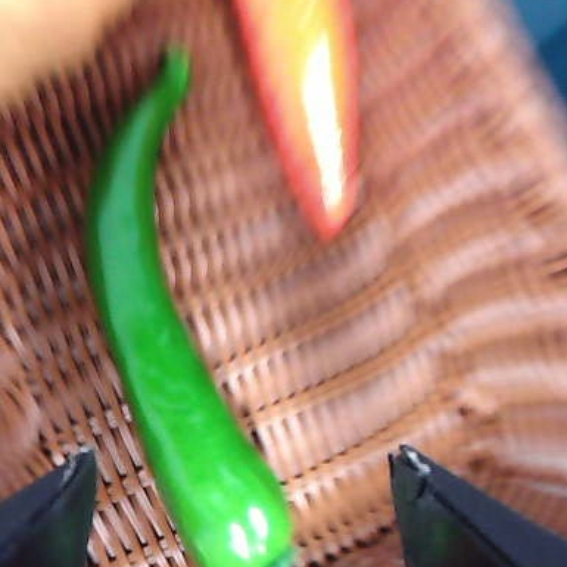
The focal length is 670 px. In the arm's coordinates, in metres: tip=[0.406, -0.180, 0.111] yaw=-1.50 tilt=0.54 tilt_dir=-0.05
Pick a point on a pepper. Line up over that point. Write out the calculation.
Pepper: at (221, 492)
Spot straight below the gripper: (233, 465)
Error right in the picture ~ -0.003 m
Error up in the picture ~ -0.007 m
Picture right, in the arm's axes = (cos(yaw), sin(yaw)) = (cos(-1.50), sin(-1.50)) = (0.071, -0.997)
Picture up, in the arm's axes = (-sin(yaw), cos(yaw)) = (0.997, 0.071)
Move = error right * picture right + error up * picture up = -0.003 * (0.071, -0.997) + (-0.007) * (0.997, 0.071) = (-0.007, 0.002) m
New position = tip + move = (0.406, -0.180) + (-0.007, 0.002) = (0.399, -0.178) m
Length of the move = sqrt((-0.007)**2 + 0.002**2) = 0.007 m
Lined up before moving (within 0.02 m)? 0.007 < 0.02, so yes
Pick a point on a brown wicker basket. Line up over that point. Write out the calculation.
Brown wicker basket: at (479, 323)
Spot straight below the gripper: (233, 465)
Error right in the picture ~ 0.081 m
Error up in the picture ~ 0.044 m
Picture right, in the arm's axes = (cos(yaw), sin(yaw)) = (cos(-1.50), sin(-1.50)) = (0.071, -0.997)
Picture up, in the arm's axes = (-sin(yaw), cos(yaw)) = (0.997, 0.071)
Move = error right * picture right + error up * picture up = 0.081 * (0.071, -0.997) + 0.044 * (0.997, 0.071) = (0.050, -0.078) m
New position = tip + move = (0.406, -0.180) + (0.050, -0.078) = (0.456, -0.258) m
Length of the move = sqrt(0.050**2 + (-0.078)**2) = 0.093 m
Lined up before moving (within 0.02 m)? 0.093 >= 0.02, so no
